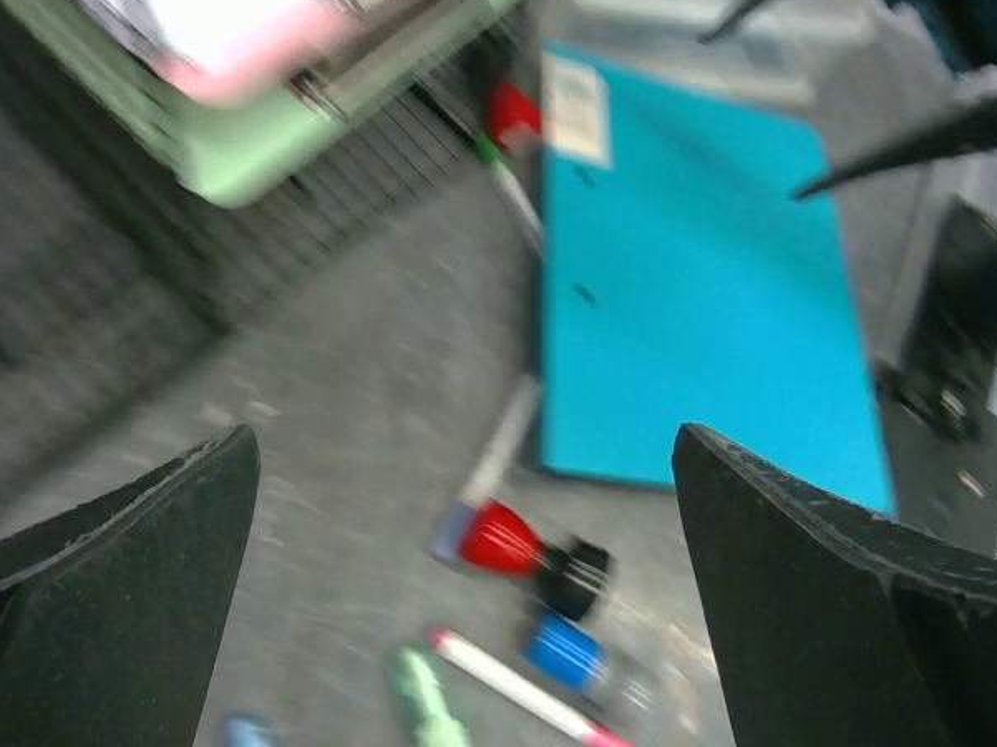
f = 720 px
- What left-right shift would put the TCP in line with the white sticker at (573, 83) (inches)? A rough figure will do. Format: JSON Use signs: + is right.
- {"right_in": 3}
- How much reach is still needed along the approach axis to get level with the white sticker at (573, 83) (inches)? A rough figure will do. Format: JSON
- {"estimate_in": 15}
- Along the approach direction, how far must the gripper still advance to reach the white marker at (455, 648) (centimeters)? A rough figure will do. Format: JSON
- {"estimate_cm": 4}
